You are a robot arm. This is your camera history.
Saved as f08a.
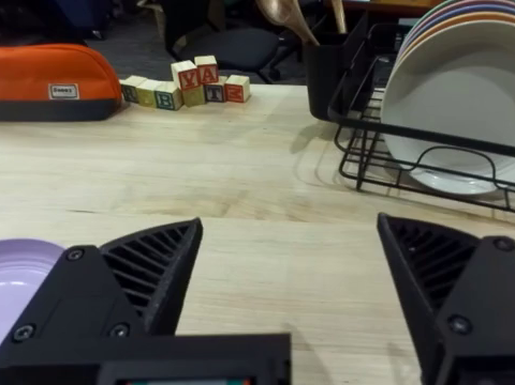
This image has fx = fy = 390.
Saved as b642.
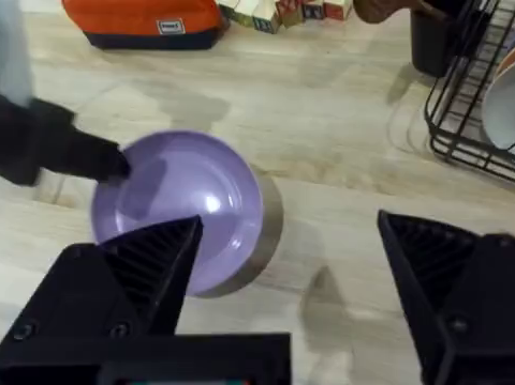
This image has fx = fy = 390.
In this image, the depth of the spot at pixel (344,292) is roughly 43.9 centimetres.
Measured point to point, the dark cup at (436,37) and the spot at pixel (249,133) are 25.2 centimetres apart.
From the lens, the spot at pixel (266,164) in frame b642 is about 51.0 centimetres away.
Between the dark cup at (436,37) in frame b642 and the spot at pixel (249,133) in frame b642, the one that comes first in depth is the dark cup at (436,37) in frame b642.
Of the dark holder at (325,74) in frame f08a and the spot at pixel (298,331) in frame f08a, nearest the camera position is the spot at pixel (298,331) in frame f08a.
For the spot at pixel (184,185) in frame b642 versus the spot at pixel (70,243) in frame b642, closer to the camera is the spot at pixel (184,185) in frame b642.
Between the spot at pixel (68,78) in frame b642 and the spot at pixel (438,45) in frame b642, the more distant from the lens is the spot at pixel (68,78) in frame b642.
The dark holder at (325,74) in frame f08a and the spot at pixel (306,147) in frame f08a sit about 9.6 centimetres from each other.
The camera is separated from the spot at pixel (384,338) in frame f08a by 30.0 centimetres.
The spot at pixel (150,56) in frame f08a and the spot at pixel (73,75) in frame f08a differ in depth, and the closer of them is the spot at pixel (73,75) in frame f08a.
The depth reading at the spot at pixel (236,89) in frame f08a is 58.9 centimetres.
